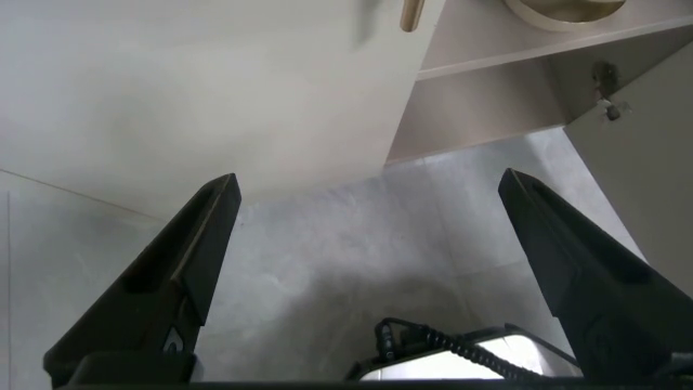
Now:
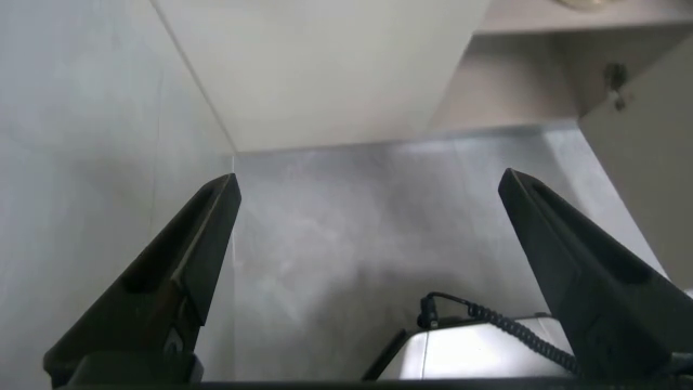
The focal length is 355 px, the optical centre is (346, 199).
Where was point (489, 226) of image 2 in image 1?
[471, 256]
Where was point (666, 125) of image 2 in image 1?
[667, 142]
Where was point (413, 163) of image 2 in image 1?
[381, 191]
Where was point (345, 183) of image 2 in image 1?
[307, 225]
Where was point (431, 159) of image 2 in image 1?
[401, 184]
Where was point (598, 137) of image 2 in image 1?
[588, 147]
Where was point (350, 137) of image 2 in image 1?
[299, 184]
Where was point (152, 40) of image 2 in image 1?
out of view
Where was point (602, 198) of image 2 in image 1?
[598, 208]
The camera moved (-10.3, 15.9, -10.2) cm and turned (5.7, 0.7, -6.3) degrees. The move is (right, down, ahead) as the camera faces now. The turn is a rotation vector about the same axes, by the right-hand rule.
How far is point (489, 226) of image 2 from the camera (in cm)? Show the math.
In image 1: (471, 256)
Lens distortion: small
Corrected for the turn = (471, 256) rotated by (-5.7, -0.7, 6.3) degrees = (460, 306)
Disparity in y = 306 - 226 = 80 px
Pixels from centre = 306 - 199 = 107 px
Depth = (focal length · move down - pixels from centre · move ahead) / disparity = (355 · 15.9 - 107 · (-10.2)) / 80 = (5644.5 - (-1091.4)) / 80 = 6735.9 / 80 = 84.2 cm
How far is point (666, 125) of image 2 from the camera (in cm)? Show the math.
In image 1: (667, 142)
Lens distortion: small
Corrected for the turn = (667, 142) rotated by (-5.7, -0.7, 6.3) degrees = (660, 213)
Disparity in y = 213 - 125 = 88 px
Pixels from centre = 213 - 199 = 14 px
Depth = (focal length · move down - pixels from centre · move ahead) / disparity = (355 · 15.9 - 14 · (-10.2)) / 88 = (5644.5 - (-142.8)) / 88 = 5787.3 / 88 = 65.8 cm
